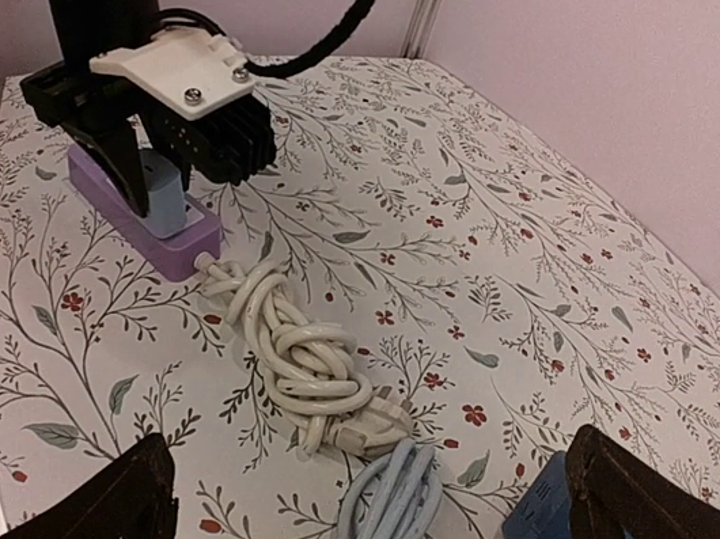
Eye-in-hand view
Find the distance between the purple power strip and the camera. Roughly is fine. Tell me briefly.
Maybe 28 cm.

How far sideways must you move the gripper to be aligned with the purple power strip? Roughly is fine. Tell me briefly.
It's 12 cm left.

